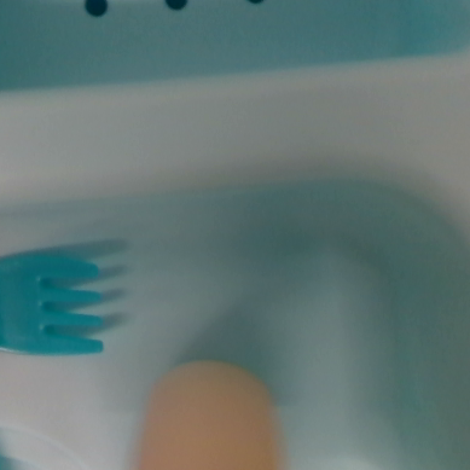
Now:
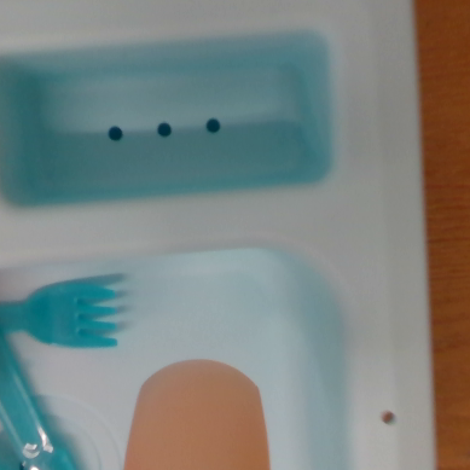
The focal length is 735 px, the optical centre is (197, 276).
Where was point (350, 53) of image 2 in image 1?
out of view
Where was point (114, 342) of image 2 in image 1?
[98, 346]
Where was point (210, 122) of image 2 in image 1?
out of view
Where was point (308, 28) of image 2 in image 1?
out of view
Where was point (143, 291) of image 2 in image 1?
[142, 268]
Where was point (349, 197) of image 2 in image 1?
out of view
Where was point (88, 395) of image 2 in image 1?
[59, 426]
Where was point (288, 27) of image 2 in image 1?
out of view
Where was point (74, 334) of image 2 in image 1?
[36, 333]
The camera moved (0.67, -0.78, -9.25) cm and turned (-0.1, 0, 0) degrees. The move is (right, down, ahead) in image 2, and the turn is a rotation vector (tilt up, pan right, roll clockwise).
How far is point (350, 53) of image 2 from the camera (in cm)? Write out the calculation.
In image 1: out of view, so can't triangulate
Estimated depth ≈ 19.9 cm
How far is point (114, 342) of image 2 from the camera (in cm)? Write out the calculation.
In image 1: (98, 346)
Lens distortion: small
Without the rotation = (98, 346) rotated by (0.1, 0, 0) degrees = (98, 345)
Disparity in x = 98 - 114 = -16 px
Pixels from centre = 98 - 197 = -99 px
Depth = (focal length * move right - pixels from centre * move ahead) / disparity = (735 * 0.67 - (-99) * (-9.25)) / (-16) = (492.45 - 915.75) / (-16) = -423.3 / (-16) = 26.5 cm
